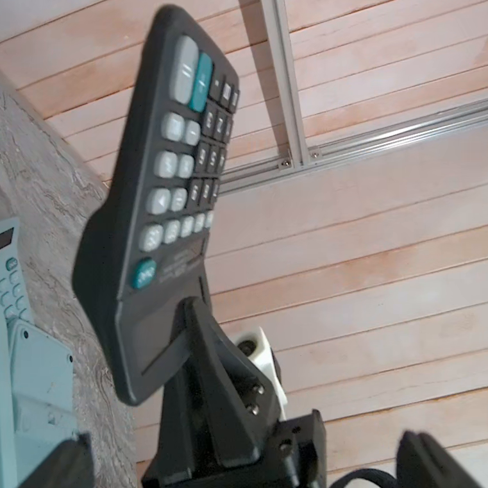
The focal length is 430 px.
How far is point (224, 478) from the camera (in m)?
0.199
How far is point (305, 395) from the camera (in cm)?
70.9
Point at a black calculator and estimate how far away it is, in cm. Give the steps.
Pixel: (138, 270)
Edges: (113, 370), (216, 45)
Span in pixels = √((216 - 113)² + (370 - 45)²) = 341 px
Physical span ≈ 11.7 cm
Distance = focal length · physical span / span in pixels = 430 · 11.7 / 341 = 14.8 cm
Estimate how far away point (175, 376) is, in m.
0.213
